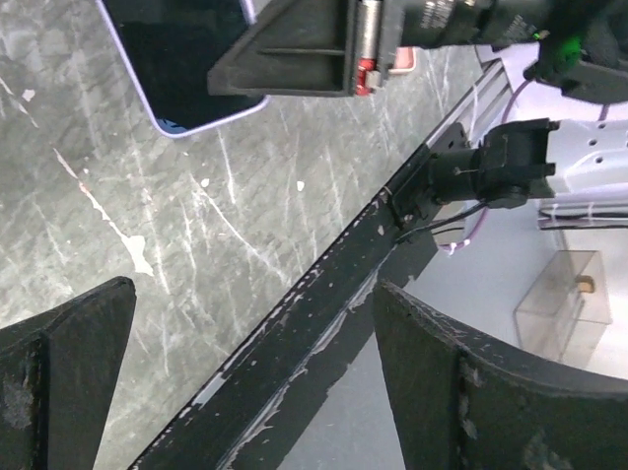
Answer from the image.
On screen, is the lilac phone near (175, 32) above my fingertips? Yes.
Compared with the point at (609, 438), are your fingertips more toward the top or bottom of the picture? The fingertips are closer to the top edge than the point at (609, 438).
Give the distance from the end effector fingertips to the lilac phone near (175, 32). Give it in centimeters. Around 17.4 centimeters to the lilac phone near (175, 32).
